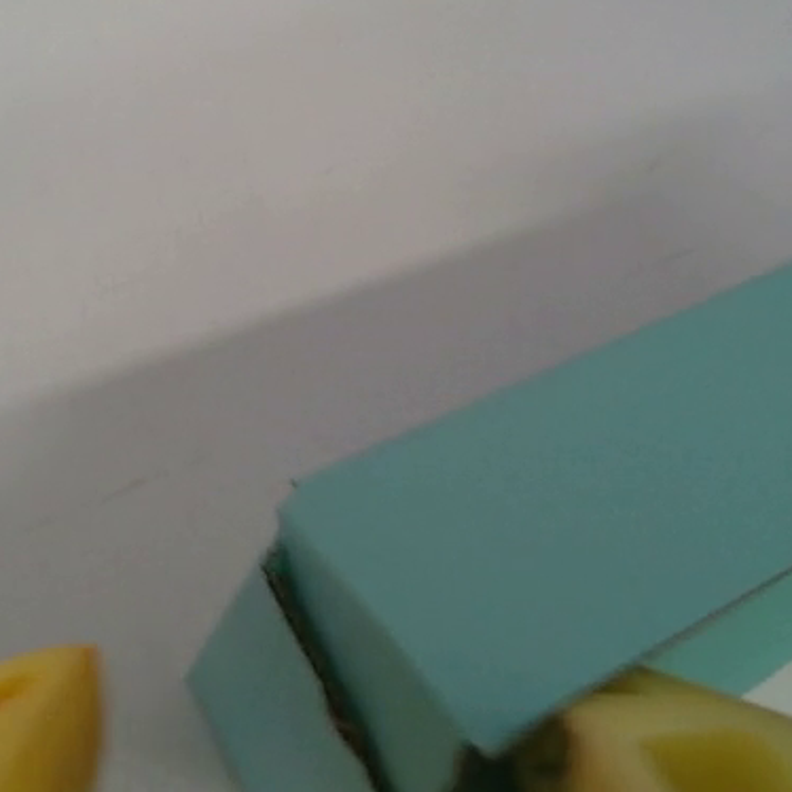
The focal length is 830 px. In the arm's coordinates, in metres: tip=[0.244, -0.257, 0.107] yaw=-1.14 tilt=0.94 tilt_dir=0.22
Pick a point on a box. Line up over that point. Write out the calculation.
Box: at (640, 483)
Going straight down, the gripper lands at: (310, 684)
Gap right in the picture ≈ 0.034 m
Gap up in the picture ≈ 0.021 m
Picture right, in the arm's axes = (cos(yaw), sin(yaw)) = (cos(-1.14), sin(-1.14)) = (0.418, -0.909)
Picture up, in the arm's axes = (-sin(yaw), cos(yaw)) = (0.909, 0.418)
Move = gap right × picture right + gap up × picture up = 0.034 × (0.418, -0.909) + 0.021 × (0.909, 0.418) = (0.033, -0.022) m
Goal = tip + move = (0.244, -0.257) + (0.033, -0.022) = (0.277, -0.279) m
Distance to move = √(0.033² + (-0.022)²) = 0.040 m
Lined up before moving (within 0.02 m)? 0.040 ≥ 0.02, so no
